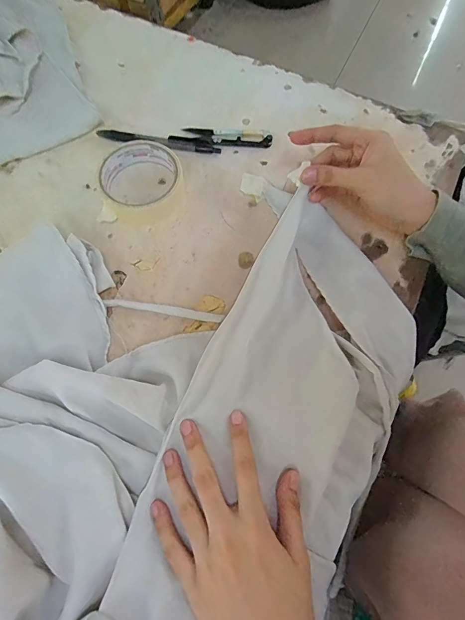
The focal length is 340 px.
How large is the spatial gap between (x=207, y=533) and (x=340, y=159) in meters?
0.346

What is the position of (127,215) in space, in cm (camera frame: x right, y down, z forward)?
(-10.9, -9.9, 35.5)

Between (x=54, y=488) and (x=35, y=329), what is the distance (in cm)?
12.9

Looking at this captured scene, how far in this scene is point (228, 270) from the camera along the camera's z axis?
1.121 feet

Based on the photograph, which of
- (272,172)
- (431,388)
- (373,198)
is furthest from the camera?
(431,388)

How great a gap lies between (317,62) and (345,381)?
6.076ft

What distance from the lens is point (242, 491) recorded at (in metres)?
0.251

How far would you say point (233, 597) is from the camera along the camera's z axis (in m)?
0.217

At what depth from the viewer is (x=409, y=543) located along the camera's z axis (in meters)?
0.279

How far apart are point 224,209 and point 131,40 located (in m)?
0.290

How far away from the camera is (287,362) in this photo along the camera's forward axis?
29.7cm

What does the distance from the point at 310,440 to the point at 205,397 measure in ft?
0.306

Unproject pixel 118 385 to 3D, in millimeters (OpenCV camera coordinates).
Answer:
(-93, 62, 279)

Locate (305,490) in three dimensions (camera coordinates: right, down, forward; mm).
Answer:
(58, 143, 272)

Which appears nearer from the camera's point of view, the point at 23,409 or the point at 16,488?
the point at 16,488

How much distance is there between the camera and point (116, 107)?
40.5cm

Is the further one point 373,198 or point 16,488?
point 373,198

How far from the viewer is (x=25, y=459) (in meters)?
0.244

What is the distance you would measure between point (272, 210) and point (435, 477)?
0.295 meters

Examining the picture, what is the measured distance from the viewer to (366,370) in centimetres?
29.3

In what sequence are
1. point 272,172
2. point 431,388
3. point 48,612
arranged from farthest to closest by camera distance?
point 431,388, point 272,172, point 48,612

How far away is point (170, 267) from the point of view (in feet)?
1.123

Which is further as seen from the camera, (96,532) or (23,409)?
(23,409)
